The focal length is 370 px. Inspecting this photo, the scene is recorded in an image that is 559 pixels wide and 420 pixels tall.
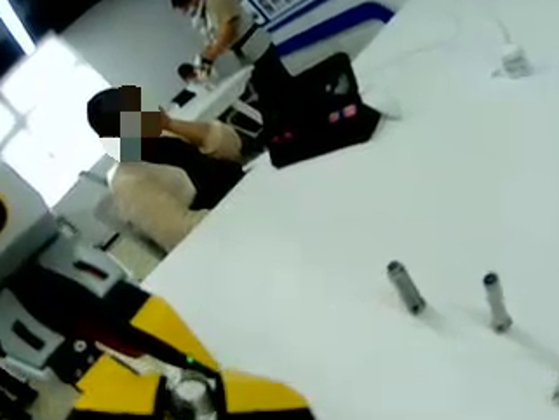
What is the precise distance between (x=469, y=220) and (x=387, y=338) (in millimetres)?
135

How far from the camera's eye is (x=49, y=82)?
11.858ft

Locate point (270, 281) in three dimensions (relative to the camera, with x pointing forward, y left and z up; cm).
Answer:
(45.4, 0.9, -8.9)

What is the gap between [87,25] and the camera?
370.4cm

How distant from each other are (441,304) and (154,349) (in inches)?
9.10

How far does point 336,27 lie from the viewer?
2.925m

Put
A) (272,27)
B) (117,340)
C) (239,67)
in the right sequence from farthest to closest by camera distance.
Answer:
(272,27)
(239,67)
(117,340)

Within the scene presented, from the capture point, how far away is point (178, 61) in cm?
429.4

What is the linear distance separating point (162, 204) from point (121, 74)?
3.754m

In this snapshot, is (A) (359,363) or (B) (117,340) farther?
(A) (359,363)

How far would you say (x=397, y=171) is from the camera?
1.477 ft

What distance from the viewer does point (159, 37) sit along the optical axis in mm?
4139

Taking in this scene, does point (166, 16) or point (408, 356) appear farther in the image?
point (166, 16)

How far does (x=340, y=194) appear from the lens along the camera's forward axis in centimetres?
50.0

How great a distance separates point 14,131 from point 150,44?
6.775ft

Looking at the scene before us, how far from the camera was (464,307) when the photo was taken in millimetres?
261

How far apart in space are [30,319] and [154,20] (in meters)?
4.878

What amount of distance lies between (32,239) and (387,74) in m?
0.697

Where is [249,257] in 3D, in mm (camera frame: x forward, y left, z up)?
(532, 42, -69)

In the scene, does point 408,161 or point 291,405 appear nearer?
point 291,405

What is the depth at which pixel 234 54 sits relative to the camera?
7.790ft

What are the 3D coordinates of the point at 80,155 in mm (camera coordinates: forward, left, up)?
(3943, 2390, 667)

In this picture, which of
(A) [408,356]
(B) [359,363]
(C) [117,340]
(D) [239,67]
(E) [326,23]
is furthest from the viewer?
(E) [326,23]
